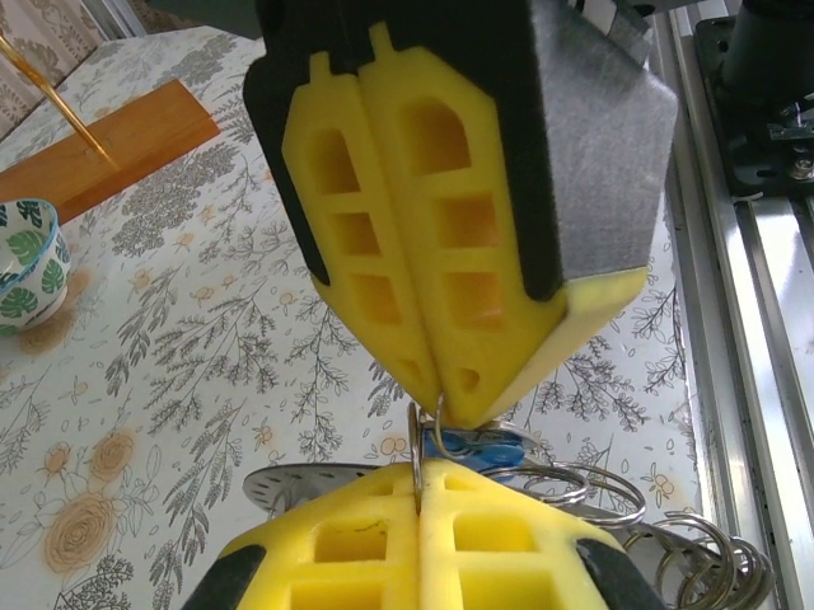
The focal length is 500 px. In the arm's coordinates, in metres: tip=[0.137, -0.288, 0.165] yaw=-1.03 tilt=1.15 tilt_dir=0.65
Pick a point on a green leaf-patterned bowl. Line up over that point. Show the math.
Green leaf-patterned bowl: at (27, 278)
Going straight down, the gripper lands at: (501, 604)
Offset right in the image ≈ -0.288 m
Offset up in the image ≈ 0.190 m
Image right, in the arm's axes = (cos(yaw), sin(yaw)) = (cos(-1.03), sin(-1.03)) = (0.515, -0.857)
Image up, in the arm's axes = (-sin(yaw), cos(yaw)) = (0.857, 0.515)
Move = offset right × image right + offset up × image up = -0.288 × (0.515, -0.857) + 0.190 × (0.857, 0.515) = (0.015, 0.345) m
New position = tip + move = (0.137, -0.288) + (0.015, 0.345) = (0.152, 0.057) m
Length of the move = √(0.015² + 0.345²) = 0.345 m
Lined up already (within 0.02 m)? 0.345 ≥ 0.02, so no
